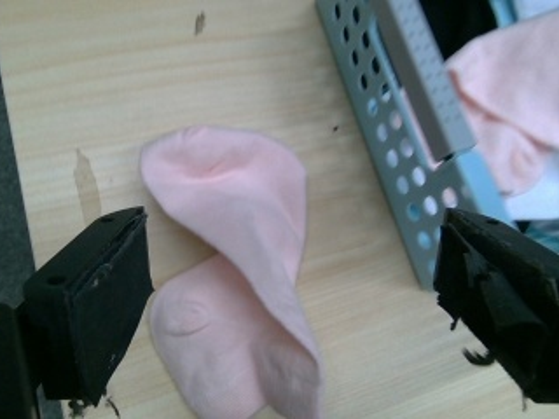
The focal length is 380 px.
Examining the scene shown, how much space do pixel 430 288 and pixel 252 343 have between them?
98mm

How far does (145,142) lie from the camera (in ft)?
0.661

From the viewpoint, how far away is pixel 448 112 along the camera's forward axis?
142 mm

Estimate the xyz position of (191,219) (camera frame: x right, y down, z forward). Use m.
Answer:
(-0.045, 0.005, 0.190)

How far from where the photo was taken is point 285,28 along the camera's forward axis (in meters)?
0.233

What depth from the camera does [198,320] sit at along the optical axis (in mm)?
184

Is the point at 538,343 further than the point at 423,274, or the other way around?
the point at 423,274

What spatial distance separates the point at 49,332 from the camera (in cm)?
6.2

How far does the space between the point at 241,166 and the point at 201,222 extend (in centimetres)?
3.9

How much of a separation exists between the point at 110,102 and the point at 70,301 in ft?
0.558

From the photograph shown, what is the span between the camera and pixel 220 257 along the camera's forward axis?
0.634 ft

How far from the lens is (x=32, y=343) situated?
2.49 inches

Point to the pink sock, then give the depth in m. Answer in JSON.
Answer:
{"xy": [240, 262], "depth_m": 0.181}

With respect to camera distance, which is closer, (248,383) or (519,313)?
(519,313)

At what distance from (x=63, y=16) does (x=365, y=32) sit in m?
0.168

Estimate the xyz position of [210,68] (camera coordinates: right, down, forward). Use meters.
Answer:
(-0.040, -0.082, 0.218)

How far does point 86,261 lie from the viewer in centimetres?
6.9

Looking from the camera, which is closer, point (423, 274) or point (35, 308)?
point (35, 308)
